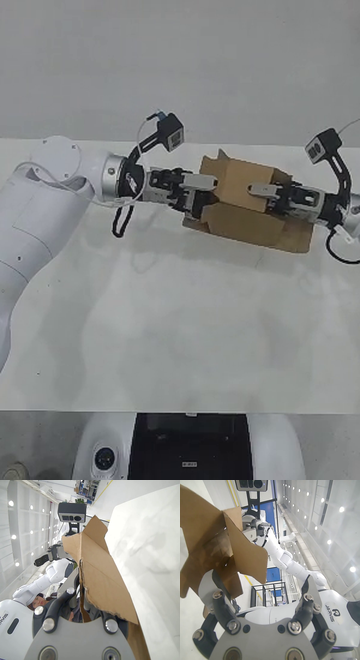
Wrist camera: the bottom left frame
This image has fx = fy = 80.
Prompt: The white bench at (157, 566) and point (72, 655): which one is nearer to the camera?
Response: Point (72, 655)

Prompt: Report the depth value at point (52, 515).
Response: 6.405 m

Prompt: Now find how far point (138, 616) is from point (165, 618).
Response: 0.084 m

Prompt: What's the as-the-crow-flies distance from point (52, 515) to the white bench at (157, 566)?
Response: 8.415 m

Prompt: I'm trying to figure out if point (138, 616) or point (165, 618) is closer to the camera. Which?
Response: Point (165, 618)

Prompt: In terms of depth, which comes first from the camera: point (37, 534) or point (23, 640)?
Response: Point (23, 640)

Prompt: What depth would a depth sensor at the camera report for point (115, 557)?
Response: 0.456 m

